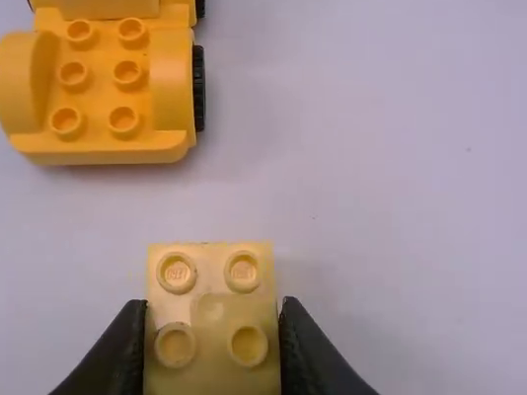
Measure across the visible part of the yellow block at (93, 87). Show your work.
Physical span: about 4.4 cm
Edge pixels: (92, 21), (95, 163)
Span in the image = sqrt((95 - 92)^2 + (163 - 21)^2) = 142 px
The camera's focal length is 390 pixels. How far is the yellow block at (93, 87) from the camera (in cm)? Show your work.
Distance = focal length * physical span / span in the image = 390 * 4.4 / 142 = 12.1 cm
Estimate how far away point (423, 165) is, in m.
0.126
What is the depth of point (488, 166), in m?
0.126
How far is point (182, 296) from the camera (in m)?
0.092
